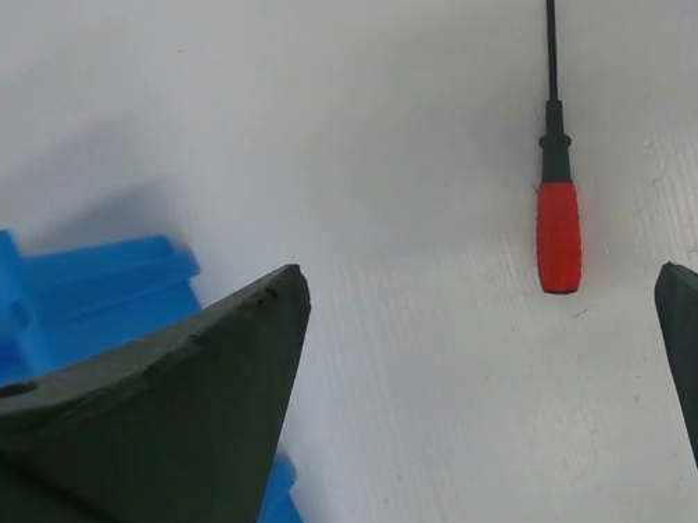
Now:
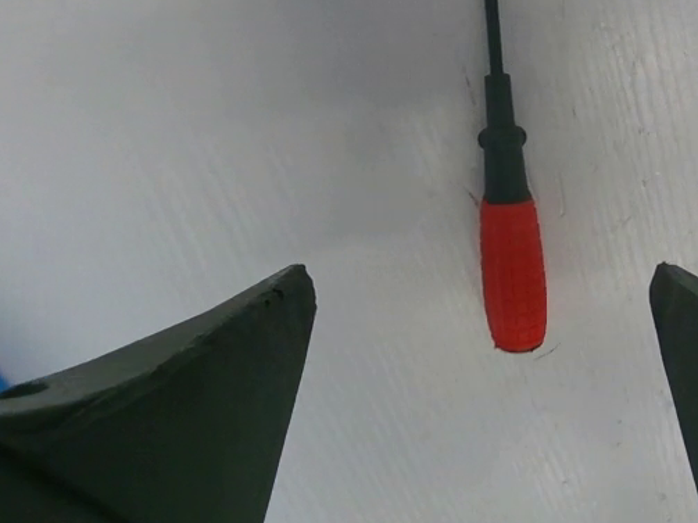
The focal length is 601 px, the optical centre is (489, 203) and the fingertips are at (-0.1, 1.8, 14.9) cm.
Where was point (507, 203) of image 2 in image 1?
[554, 183]
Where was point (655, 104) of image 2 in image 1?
[660, 128]
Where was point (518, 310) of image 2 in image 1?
[560, 263]
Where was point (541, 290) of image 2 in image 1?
[578, 251]
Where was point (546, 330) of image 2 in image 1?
[580, 281]
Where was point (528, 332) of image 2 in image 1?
[565, 279]
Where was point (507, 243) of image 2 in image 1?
[554, 214]
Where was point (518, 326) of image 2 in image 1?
[558, 273]
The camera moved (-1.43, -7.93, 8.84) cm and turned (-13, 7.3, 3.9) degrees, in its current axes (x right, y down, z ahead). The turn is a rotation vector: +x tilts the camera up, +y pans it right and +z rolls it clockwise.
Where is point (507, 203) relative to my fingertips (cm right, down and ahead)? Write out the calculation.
Match in image 1: (554, 183)
Lens distortion: small
Corrected for the turn = (554, 183) rotated by (13, -7.3, -3.9) degrees = (472, 42)
Disparity in y = 42 - 203 = -161 px
Pixels from centre = 42 - 203 = -161 px
Depth = (focal length · move down - pixels from centre · move ahead) / disparity = (601 · (-7.93) - (-161) · 8.84) / (-161) = (-4765.93 - (-1423.24)) / (-161) = -3342.69 / (-161) = 20.8 cm
Right of the camera = (x - centre x) · depth / focal length = (507 - 489) · 20.8 / 601 = 0.6 cm
Down from the camera = (y - centre y) · depth / focal length = (203 - 203) · 20.8 / 601 = 0.0 cm
From the fingertips = (right, down, depth) - fingertips = (0.6, 0.0, 20.8) - (-0.1, 1.8, 14.9) = (0.7, -1.8, 5.9) cm
Between the fingers? no
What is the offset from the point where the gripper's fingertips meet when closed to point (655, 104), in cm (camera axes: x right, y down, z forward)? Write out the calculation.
Match in image 1: (660, 128)
Lens distortion: small
Corrected for the turn = (660, 128) rotated by (13, -7.3, -3.9) degrees = (576, -22)
Disparity in y = -22 - 104 = -126 px
Pixels from centre = -22 - 203 = -225 px
Depth = (focal length · move down - pixels from centre · move ahead) / disparity = (601 · (-7.93) - (-225) · 8.84) / (-126) = (-4765.93 - (-1989)) / (-126) = -2776.93 / (-126) = 22.0 cm
Right of the camera = (x - centre x) · depth / focal length = (655 - 489) · 22.0 / 601 = 6.1 cm
Down from the camera = (y - centre y) · depth / focal length = (104 - 203) · 22.0 / 601 = -3.6 cm
From the fingertips = (right, down, depth) - fingertips = (6.1, -3.6, 22.0) - (-0.1, 1.8, 14.9) = (6.2, -5.4, 7.1) cm
Between the fingers? no
